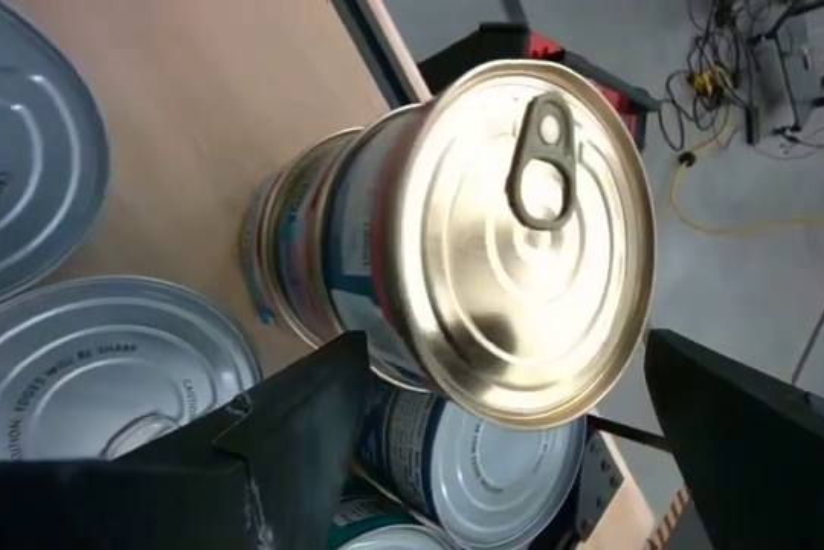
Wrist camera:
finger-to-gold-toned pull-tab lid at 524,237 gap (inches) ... 1.0
